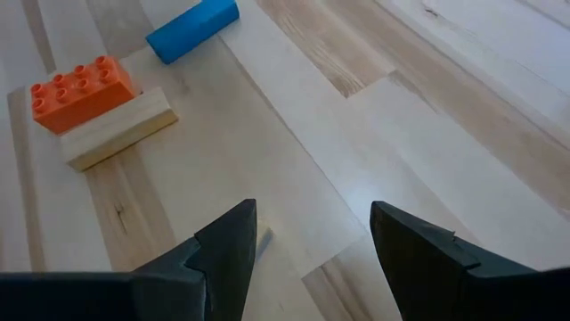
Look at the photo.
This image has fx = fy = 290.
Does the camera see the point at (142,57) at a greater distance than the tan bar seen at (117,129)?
yes
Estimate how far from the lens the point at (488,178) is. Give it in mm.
160 millimeters
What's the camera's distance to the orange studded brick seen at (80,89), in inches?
7.9 inches
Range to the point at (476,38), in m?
0.204 meters
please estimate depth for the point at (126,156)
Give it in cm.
19.7 centimeters
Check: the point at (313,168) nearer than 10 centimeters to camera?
no
